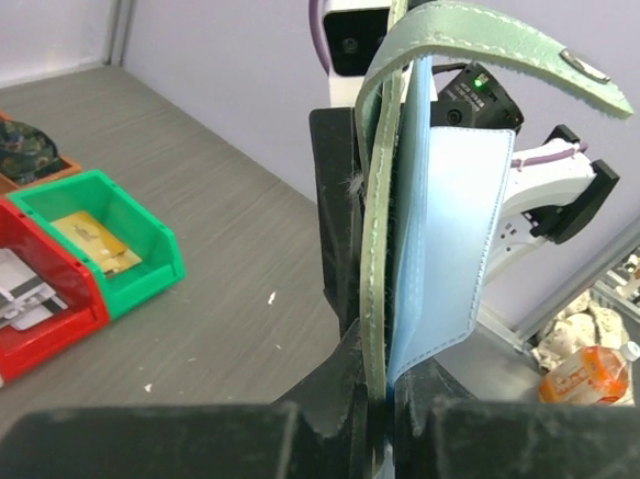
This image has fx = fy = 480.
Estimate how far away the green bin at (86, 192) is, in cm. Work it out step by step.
Actual size ≈ 18.7 cm
Opposite edges: (60, 180), (157, 293)
Apparent size = √((157 − 60)² + (293 − 180)²) = 149 px
Depth = focal length × actual size ÷ apparent size = 480 × 18.7 ÷ 149 = 60.2 cm
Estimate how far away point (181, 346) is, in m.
0.614
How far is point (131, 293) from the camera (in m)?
0.583
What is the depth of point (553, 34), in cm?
72.4
